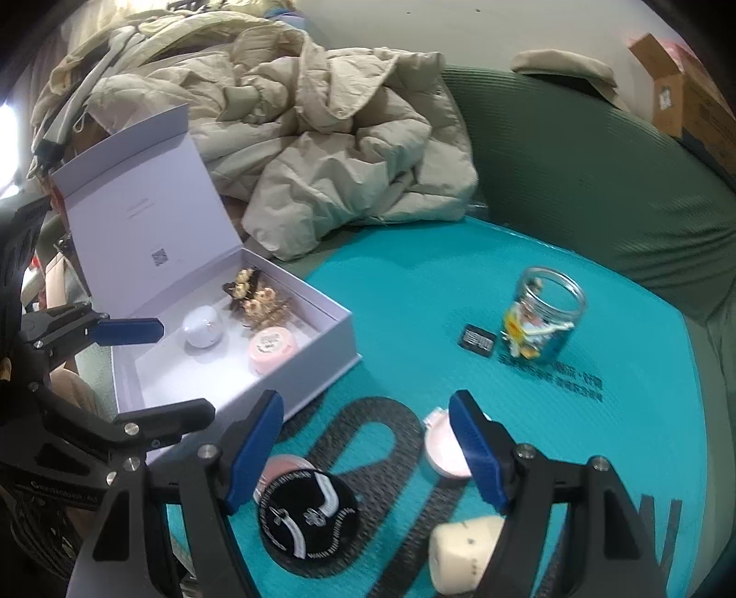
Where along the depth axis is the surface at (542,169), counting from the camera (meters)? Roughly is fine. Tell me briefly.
About 0.39 metres.
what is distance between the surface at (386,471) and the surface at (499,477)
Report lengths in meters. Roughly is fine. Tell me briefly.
Roughly 0.15 metres in a straight line.
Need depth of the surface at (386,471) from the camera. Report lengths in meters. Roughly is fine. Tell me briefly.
0.20 metres, roughly.
